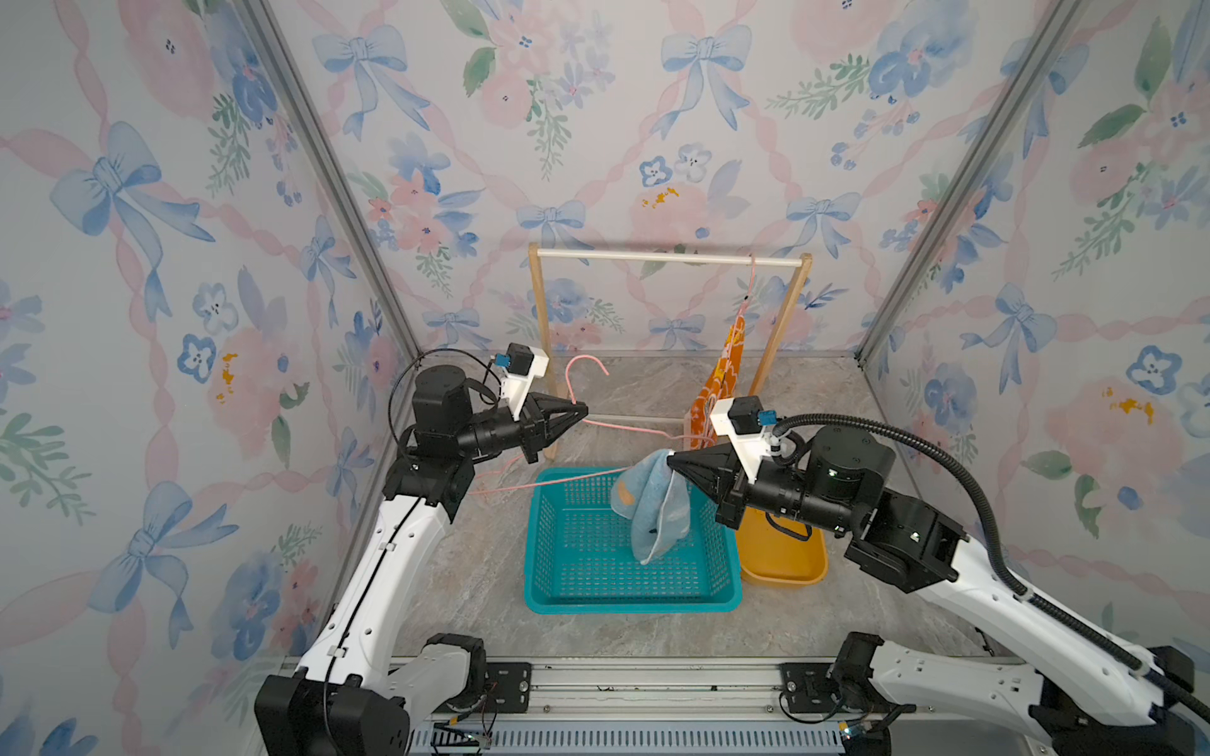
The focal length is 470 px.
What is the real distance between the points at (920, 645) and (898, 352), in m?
0.662
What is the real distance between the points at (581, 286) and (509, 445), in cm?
59.9
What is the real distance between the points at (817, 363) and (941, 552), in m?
0.845
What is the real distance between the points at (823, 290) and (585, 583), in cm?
85.7
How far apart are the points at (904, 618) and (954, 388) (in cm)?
46.4
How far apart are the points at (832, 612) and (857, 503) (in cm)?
49.5
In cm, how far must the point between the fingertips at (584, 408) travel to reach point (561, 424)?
4.0
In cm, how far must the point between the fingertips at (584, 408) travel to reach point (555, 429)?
5.1
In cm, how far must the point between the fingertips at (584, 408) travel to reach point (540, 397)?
6.7
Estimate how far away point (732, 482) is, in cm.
51.3
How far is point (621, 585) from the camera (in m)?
0.864
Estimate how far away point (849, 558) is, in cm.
47.9
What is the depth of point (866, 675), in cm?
63.5
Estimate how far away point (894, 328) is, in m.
1.155
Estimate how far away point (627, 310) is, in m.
1.164
